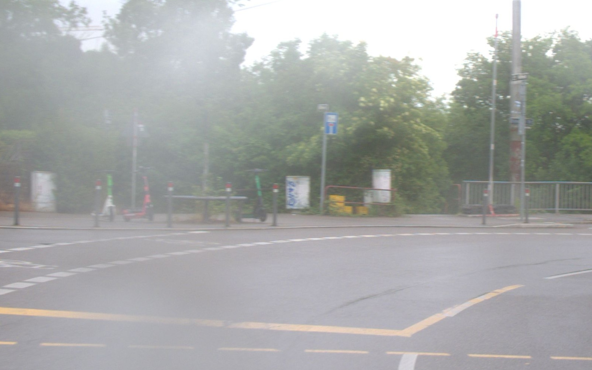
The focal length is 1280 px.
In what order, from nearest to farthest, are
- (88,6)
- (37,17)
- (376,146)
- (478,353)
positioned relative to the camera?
(478,353), (376,146), (37,17), (88,6)

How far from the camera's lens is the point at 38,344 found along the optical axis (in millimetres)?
10560

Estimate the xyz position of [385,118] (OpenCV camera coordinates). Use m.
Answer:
(2.75, -2.04, 39.36)

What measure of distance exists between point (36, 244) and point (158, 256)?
7.10ft

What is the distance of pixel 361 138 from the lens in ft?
129

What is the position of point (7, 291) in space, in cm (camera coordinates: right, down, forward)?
(-318, 116, 1403)

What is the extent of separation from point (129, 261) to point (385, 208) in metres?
20.6

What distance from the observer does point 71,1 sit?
55306mm

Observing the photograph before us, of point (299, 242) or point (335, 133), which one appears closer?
point (299, 242)

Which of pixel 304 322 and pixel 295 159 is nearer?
pixel 304 322

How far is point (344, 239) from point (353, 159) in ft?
46.9

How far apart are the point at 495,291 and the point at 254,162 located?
2472cm

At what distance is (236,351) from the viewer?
1077cm

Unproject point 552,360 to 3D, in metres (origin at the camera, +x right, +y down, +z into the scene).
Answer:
(2.21, 1.50, 11.04)

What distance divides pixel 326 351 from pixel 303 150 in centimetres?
2949

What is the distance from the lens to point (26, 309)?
12.7m

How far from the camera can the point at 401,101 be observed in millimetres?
38864

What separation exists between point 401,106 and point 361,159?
2051 mm

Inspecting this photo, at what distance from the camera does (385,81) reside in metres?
40.1

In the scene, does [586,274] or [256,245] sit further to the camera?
[256,245]

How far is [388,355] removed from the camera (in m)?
10.8

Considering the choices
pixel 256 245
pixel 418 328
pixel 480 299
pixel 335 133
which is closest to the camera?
pixel 418 328

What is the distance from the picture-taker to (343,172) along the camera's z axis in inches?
1571
